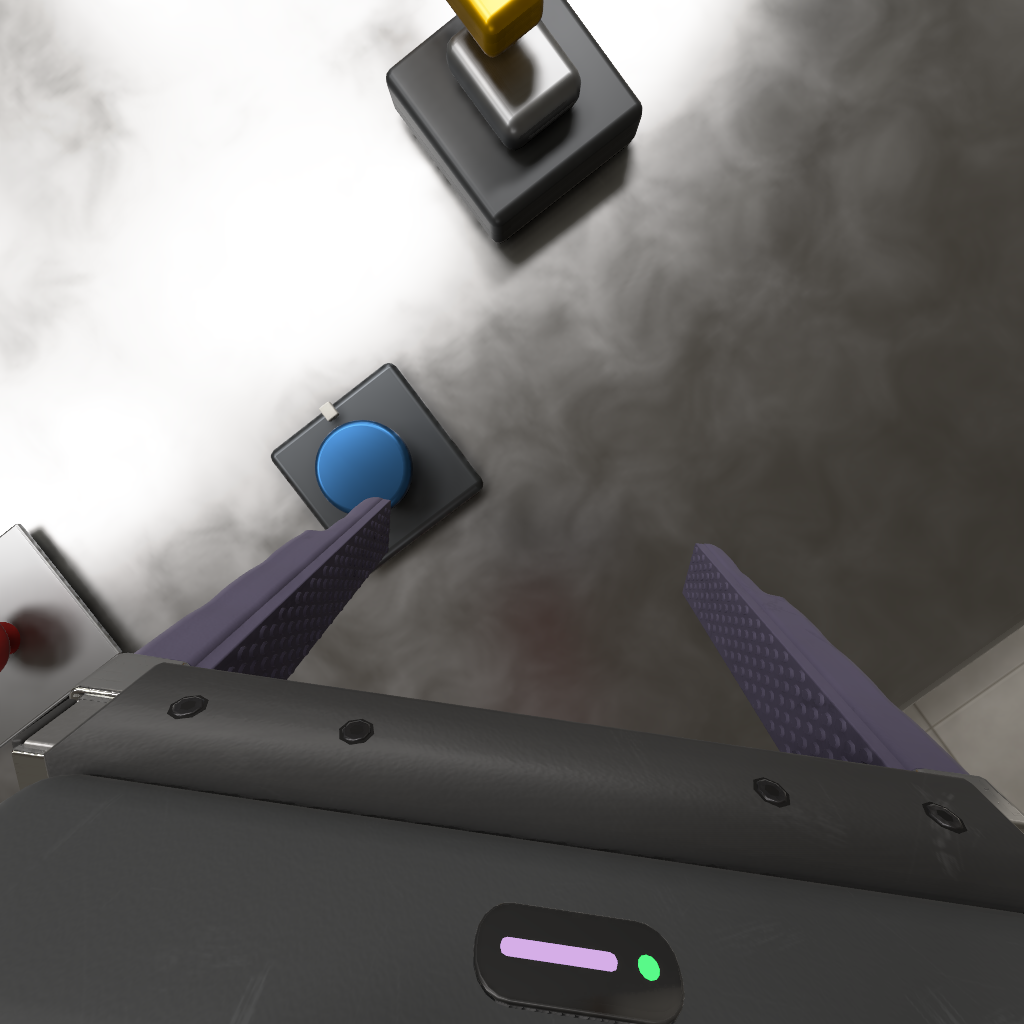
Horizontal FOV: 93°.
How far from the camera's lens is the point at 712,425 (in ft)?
1.015

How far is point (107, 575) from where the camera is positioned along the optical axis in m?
0.320

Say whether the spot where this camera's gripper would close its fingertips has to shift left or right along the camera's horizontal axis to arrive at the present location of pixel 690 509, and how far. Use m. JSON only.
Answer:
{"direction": "right", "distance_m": 0.104}

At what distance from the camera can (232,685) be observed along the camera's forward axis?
0.073 metres

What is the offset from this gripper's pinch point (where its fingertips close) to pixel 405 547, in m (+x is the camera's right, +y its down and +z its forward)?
(-0.080, 0.008, 0.102)

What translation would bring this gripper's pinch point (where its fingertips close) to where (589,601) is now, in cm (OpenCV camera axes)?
(3.9, 4.4, 10.8)

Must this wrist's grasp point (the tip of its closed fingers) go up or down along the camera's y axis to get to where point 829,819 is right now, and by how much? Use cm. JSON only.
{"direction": "down", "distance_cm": 2.6}

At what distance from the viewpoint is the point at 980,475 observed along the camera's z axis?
30.8 cm

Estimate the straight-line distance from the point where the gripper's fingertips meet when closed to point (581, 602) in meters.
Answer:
0.122

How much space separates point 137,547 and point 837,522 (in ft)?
1.501

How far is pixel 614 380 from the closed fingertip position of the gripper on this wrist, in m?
0.152

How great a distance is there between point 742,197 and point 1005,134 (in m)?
0.165

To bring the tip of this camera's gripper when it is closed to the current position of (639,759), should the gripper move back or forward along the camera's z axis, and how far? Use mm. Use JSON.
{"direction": "back", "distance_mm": 138}

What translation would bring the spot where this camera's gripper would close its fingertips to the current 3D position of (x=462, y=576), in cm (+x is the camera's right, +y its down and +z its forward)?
(-4.4, 2.7, 10.9)

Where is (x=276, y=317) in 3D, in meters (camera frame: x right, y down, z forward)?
(-0.152, -0.125, 0.310)

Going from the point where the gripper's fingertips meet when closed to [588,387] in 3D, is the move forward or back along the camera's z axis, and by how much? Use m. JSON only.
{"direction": "forward", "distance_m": 0.102}

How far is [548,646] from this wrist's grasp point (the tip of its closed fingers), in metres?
0.133

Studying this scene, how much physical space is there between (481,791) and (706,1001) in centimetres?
2.9

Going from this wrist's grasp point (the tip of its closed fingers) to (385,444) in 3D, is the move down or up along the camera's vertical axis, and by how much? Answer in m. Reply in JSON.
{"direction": "up", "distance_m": 0.053}

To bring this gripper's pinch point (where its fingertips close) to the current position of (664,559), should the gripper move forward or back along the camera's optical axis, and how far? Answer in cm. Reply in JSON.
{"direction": "forward", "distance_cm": 10.6}
